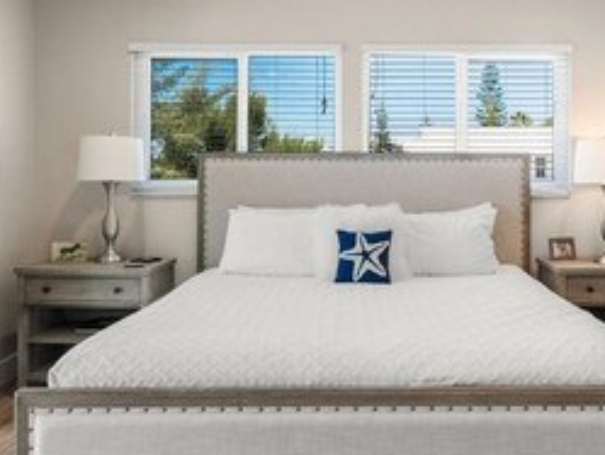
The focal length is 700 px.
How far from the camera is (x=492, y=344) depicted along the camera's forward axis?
217 cm

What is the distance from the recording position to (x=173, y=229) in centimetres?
459

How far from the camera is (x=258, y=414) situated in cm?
208

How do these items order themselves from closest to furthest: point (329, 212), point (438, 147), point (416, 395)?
point (416, 395)
point (329, 212)
point (438, 147)

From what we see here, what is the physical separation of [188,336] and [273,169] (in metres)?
2.22

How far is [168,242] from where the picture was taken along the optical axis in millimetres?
4594

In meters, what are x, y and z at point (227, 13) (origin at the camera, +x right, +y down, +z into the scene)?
(-0.47, -1.38, 4.46)

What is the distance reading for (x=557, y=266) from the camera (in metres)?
4.00

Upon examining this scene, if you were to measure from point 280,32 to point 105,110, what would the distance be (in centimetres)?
123

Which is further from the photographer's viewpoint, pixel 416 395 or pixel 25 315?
pixel 25 315

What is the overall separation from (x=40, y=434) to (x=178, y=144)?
2.74m

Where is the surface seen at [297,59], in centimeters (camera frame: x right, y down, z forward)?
(-2, -110, 451)

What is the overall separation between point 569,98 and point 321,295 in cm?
236

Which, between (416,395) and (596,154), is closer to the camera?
(416,395)

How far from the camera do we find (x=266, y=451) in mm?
2077

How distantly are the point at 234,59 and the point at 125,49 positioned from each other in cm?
70

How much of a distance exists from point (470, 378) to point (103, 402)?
1.07 meters

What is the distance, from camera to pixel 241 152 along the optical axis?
4.50 meters

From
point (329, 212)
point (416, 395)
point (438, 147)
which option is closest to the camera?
point (416, 395)

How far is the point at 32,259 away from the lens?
455 cm

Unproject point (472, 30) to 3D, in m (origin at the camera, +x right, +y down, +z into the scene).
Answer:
(1.11, -1.27, 4.38)

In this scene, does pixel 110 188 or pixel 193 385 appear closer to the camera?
pixel 193 385

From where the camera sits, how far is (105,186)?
14.8ft
